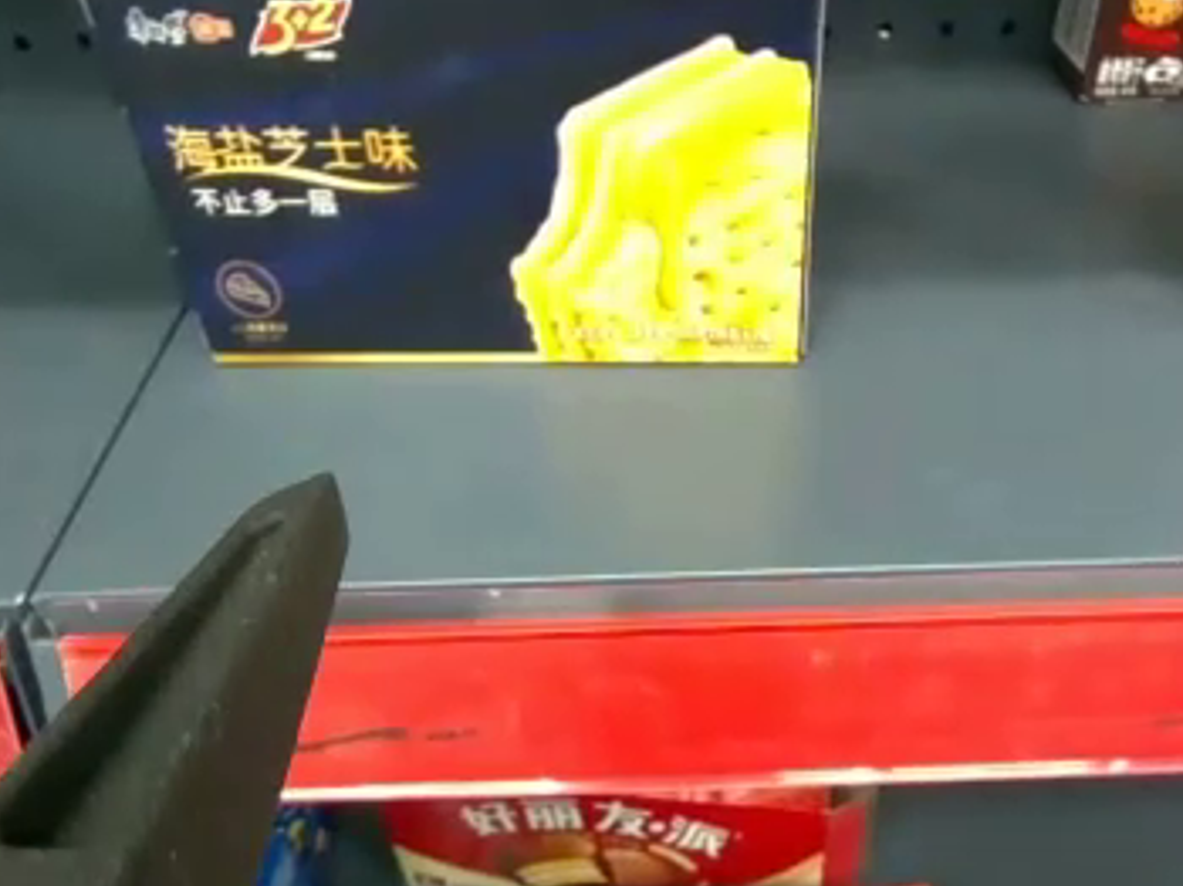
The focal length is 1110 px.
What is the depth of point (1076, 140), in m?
0.384
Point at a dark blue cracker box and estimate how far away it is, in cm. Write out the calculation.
Pixel: (481, 147)
Edges: (140, 153), (816, 153)
Apparent span = 816 - 140 = 676 px
Real span ≈ 15.7 cm
Depth = focal length * real span / apparent span = 1110 * 15.7 / 676 = 25.8 cm
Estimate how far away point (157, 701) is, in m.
0.089
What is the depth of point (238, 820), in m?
0.094
